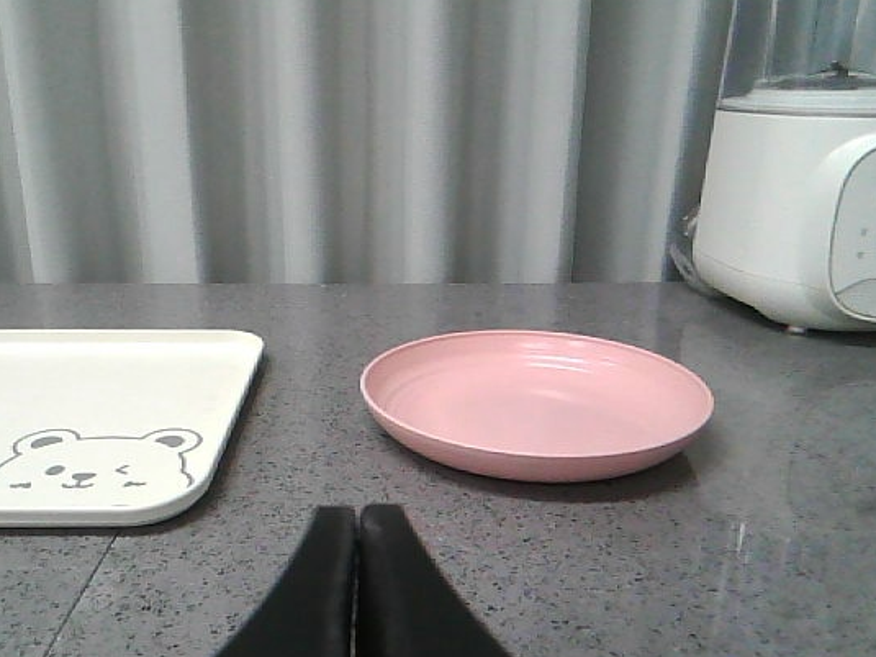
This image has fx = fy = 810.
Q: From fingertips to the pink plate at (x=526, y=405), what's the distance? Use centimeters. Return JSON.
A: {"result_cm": 39.3}
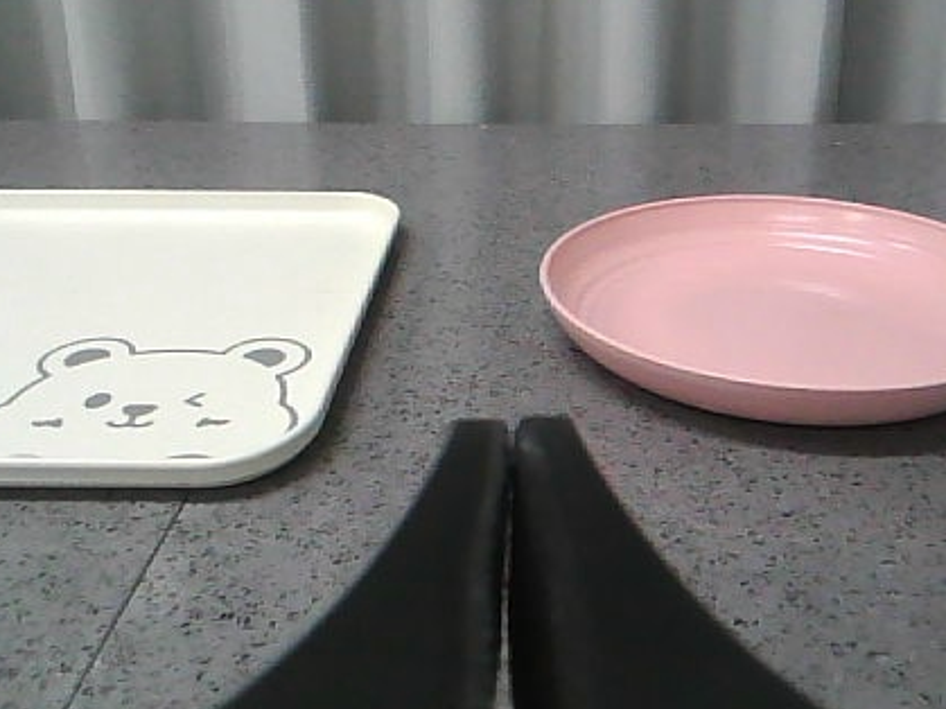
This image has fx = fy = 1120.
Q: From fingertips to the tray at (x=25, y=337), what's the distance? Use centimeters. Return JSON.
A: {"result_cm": 39.4}
